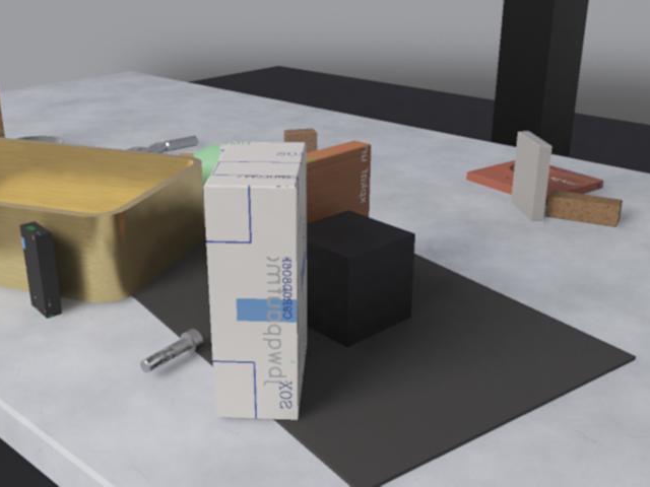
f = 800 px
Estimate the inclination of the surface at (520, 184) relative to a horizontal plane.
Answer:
90°.
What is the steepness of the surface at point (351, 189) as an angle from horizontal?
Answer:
90°.
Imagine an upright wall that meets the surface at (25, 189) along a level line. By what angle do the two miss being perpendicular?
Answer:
90°.
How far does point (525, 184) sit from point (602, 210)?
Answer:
67 mm.
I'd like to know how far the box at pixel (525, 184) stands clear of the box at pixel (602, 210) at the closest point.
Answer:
6 mm.
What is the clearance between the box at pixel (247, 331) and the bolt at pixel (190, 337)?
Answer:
19 mm.
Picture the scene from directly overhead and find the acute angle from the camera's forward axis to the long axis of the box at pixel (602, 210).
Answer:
64°.
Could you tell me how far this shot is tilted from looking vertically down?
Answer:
68°.
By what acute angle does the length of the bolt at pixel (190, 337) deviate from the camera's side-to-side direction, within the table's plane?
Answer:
55°.
